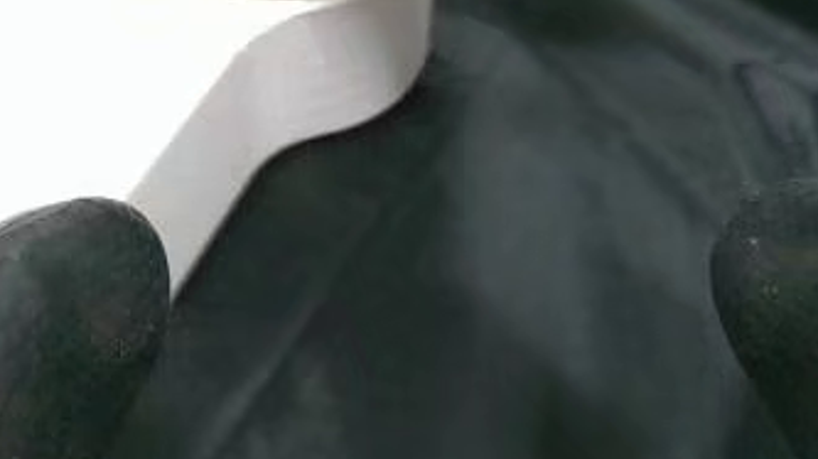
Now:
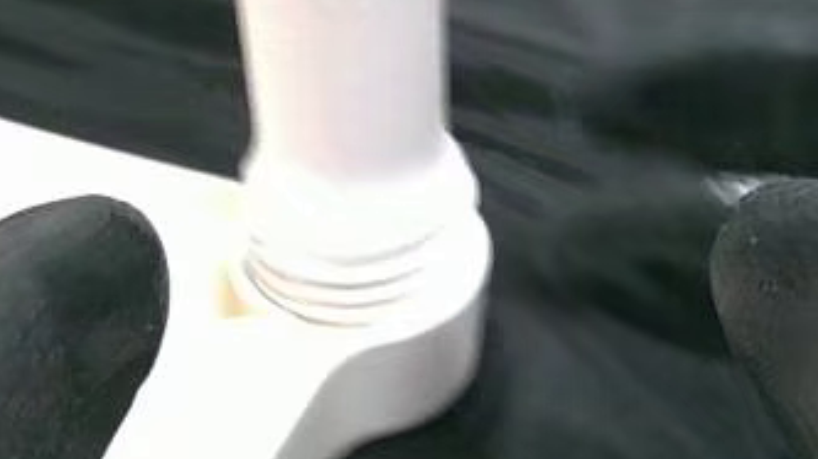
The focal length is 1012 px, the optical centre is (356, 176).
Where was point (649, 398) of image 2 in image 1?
[621, 90]
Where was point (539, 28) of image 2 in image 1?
out of view
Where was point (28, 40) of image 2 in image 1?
out of view
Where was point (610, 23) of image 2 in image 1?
out of view
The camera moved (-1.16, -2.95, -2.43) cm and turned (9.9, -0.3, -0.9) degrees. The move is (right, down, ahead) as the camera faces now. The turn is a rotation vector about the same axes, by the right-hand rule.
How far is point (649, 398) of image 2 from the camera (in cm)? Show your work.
Match in image 1: (621, 90)
Lens distortion: small
With the camera's turn undone = (621, 90) rotated by (-9.9, 0.3, 0.9) degrees = (627, 270)
Shift in y = 270 - 398 = -128 px
Pixels from centre = 270 - 176 = 94 px
Depth = (focal length * move down - pixels from centre * move ahead) / shift = (1012 * (-2.95) - 94 * (-2.43)) / (-128) = (-2985.4 - (-228.42)) / (-128) = -2756.98 / (-128) = 21.5 cm
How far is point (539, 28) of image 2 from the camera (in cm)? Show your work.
Match in image 1: out of view, so can't triangulate
Estimated depth ≈ 31.7 cm
